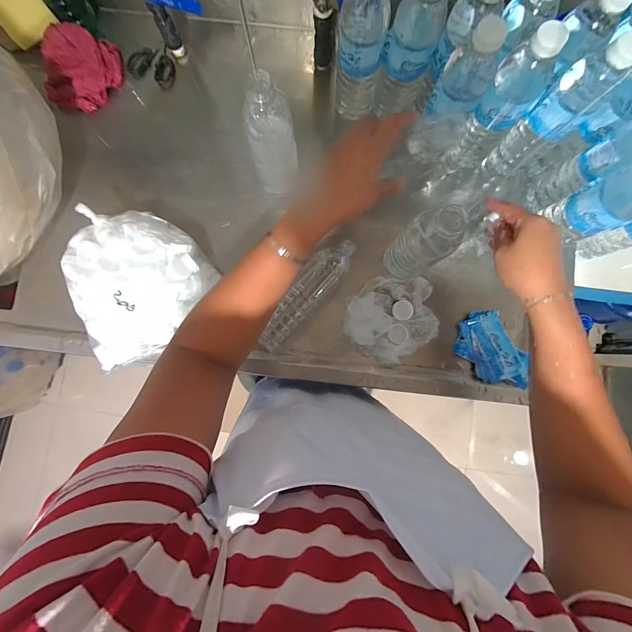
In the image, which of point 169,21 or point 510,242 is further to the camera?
point 169,21

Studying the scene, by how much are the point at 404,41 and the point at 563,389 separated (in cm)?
43.7

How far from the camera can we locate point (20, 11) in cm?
48.5

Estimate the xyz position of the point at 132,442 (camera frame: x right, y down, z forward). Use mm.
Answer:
(-134, 92, 222)

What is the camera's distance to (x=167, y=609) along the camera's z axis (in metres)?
0.135

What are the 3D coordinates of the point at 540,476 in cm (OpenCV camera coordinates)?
(25.3, 18.1, 34.4)

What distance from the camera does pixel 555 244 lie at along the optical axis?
317mm

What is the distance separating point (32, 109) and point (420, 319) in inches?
25.32

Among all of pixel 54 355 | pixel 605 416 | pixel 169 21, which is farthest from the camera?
pixel 54 355

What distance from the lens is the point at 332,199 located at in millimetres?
303

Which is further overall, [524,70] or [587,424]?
[524,70]

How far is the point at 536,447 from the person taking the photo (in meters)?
0.347

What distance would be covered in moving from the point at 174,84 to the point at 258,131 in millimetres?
340

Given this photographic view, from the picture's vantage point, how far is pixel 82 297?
42.5cm

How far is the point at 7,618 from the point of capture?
12.8 cm

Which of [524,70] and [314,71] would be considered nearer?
[524,70]

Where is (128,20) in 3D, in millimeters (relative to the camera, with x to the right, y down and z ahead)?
(-345, -545, 561)

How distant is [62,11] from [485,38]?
2.146 ft

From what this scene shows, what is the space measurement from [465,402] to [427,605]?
1321 millimetres

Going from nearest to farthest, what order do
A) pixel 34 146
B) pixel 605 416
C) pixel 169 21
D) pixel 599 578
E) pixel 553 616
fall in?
pixel 553 616, pixel 599 578, pixel 605 416, pixel 34 146, pixel 169 21

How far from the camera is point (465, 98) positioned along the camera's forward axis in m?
0.373

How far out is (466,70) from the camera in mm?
349
